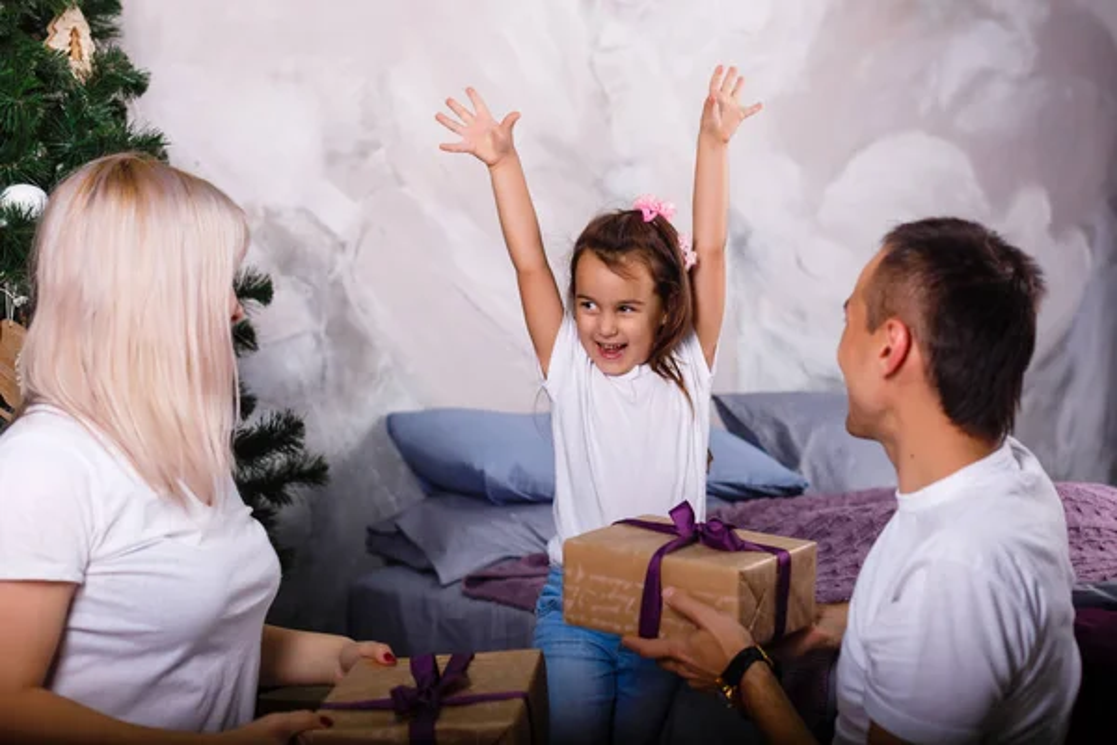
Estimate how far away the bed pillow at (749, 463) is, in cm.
324.6
